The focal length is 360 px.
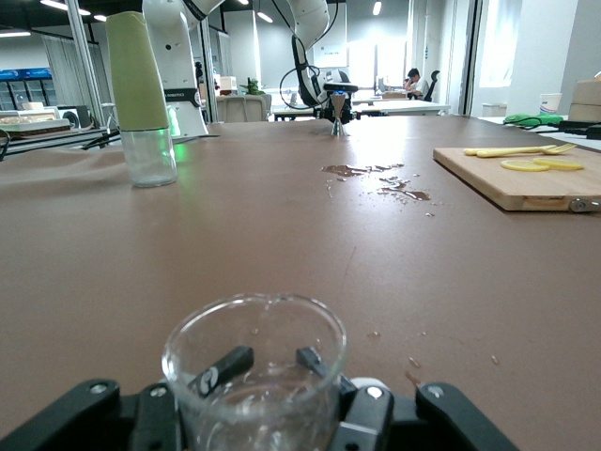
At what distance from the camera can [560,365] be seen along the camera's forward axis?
0.549ft

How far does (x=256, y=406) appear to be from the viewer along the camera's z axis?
142 mm

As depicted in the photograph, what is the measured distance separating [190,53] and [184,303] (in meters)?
1.02

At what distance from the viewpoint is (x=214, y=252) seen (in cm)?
30.5

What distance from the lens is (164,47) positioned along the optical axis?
0.99 metres

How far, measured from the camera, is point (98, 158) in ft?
2.69

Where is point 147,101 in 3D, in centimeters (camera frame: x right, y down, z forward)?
(-22.0, -17.9, 51.4)

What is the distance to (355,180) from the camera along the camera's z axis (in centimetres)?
53.0

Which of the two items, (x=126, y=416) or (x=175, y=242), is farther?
(x=175, y=242)

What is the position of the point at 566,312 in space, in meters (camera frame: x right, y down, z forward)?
(0.151, 0.049, 0.206)

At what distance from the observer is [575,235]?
31.0 cm

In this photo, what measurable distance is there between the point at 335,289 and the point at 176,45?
1005 mm

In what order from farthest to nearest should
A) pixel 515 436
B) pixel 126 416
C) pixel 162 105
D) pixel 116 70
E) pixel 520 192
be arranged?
pixel 162 105 → pixel 116 70 → pixel 520 192 → pixel 515 436 → pixel 126 416

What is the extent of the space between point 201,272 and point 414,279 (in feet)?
0.51

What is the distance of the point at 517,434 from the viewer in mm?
135

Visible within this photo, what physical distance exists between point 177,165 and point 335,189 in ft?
1.20

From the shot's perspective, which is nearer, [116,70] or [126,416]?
[126,416]
